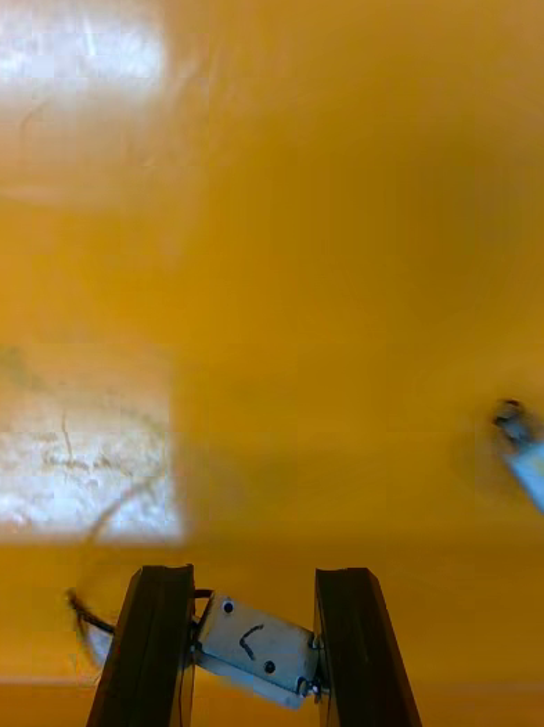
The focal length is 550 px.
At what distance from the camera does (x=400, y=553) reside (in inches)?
5.47

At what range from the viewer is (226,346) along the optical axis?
4.47 inches

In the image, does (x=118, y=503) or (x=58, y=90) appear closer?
(x=58, y=90)

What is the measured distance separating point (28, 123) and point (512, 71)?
0.09 metres

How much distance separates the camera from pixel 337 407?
0.396 ft

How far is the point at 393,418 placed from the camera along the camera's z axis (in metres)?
0.12

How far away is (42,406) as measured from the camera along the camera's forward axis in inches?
4.64

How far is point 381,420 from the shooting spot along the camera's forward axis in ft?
0.40

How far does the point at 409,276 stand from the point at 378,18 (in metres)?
0.05

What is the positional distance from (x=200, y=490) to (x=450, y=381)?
0.06 meters

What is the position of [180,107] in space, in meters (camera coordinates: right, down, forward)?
(-0.016, -0.046, 0.094)

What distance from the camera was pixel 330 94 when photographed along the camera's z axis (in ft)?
0.31

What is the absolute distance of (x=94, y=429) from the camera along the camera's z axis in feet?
0.40

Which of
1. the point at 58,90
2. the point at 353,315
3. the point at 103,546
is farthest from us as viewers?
the point at 103,546

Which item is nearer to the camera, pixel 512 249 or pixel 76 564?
pixel 512 249

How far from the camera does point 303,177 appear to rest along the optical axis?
3.92 inches

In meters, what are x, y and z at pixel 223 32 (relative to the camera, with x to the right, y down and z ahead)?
(-0.008, -0.056, 0.089)

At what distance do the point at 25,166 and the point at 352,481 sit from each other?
0.314 feet

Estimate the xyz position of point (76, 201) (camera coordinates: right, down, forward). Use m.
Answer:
(-0.037, -0.030, 0.100)

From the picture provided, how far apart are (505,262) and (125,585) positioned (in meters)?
0.12

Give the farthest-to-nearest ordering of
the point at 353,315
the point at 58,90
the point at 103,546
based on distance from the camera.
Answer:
the point at 103,546, the point at 353,315, the point at 58,90

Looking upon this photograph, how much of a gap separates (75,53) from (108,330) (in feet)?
0.17

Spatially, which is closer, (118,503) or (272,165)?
(272,165)
